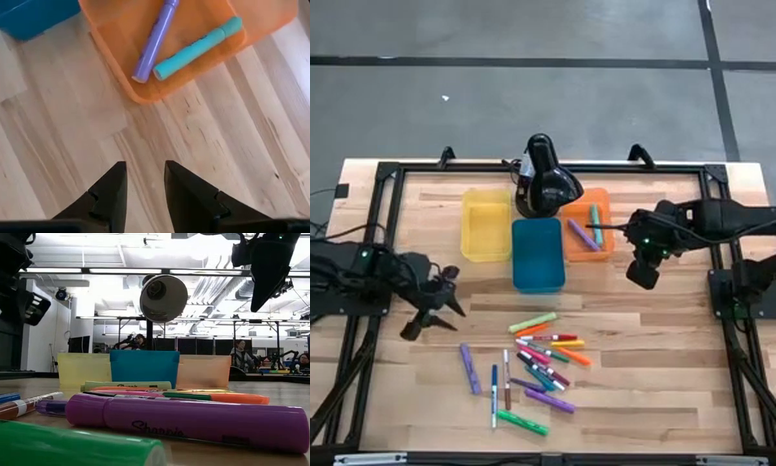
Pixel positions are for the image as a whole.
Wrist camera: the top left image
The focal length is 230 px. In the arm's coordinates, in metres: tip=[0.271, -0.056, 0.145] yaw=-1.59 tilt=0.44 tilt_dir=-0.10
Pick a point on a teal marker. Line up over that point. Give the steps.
Teal marker: pixel (197, 49)
Going straight down, the gripper lands at: (128, 156)
Error right in the image ≈ 0.077 m
Error up in the image ≈ 0.122 m
Image right, in the arm's axes = (cos(yaw), sin(yaw)) = (cos(-1.59), sin(-1.59)) = (-0.019, -1.000)
Image up, in the arm's axes = (-sin(yaw), cos(yaw)) = (1.000, -0.019)
Move = error right * image right + error up * image up = 0.077 * (-0.019, -1.000) + 0.122 * (1.000, -0.019) = (0.121, -0.079) m
Goal = tip + move = (0.271, -0.056) + (0.121, -0.079) = (0.392, -0.135) m
Distance to move = sqrt(0.121^2 + (-0.079)^2) = 0.145 m
Lined up already (within 0.02 m)? 0.145 >= 0.02, so no
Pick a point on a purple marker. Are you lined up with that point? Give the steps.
Purple marker: pixel (153, 41)
Going straight down, the gripper lands at: (128, 156)
Error right in the image ≈ 0.027 m
Error up in the image ≈ 0.130 m
Image right, in the arm's axes = (cos(yaw), sin(yaw)) = (cos(-1.59), sin(-1.59)) = (-0.019, -1.000)
Image up, in the arm's axes = (-sin(yaw), cos(yaw)) = (1.000, -0.019)
Move = error right * image right + error up * image up = 0.027 * (-0.019, -1.000) + 0.130 * (1.000, -0.019) = (0.129, -0.029) m
Goal = tip + move = (0.271, -0.056) + (0.129, -0.029) = (0.400, -0.085) m
Distance to move = sqrt(0.129^2 + (-0.029)^2) = 0.132 m
Lined up (within 0.02 m)? 0.132 >= 0.02, so no
